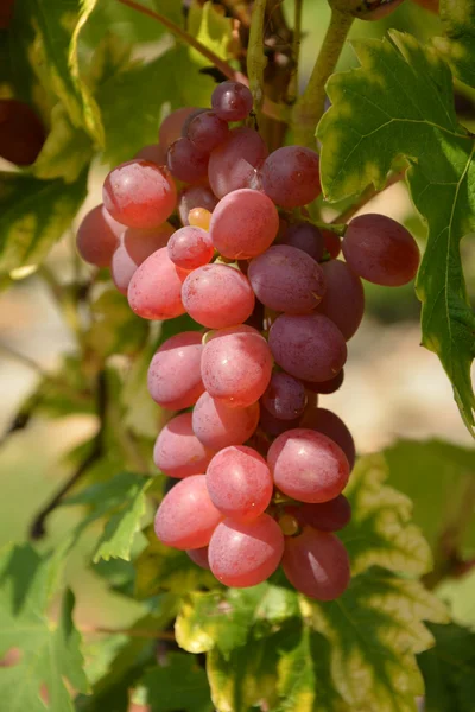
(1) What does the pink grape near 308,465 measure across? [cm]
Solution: 2.2 cm
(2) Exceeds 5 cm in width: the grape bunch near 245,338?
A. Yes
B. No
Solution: A
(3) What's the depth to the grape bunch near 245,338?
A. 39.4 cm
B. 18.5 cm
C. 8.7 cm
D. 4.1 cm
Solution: A
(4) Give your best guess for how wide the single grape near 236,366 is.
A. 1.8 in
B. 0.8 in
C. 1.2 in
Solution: B
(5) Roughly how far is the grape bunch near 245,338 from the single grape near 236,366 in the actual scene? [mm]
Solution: 13 mm
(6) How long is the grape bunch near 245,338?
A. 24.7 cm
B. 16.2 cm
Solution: B
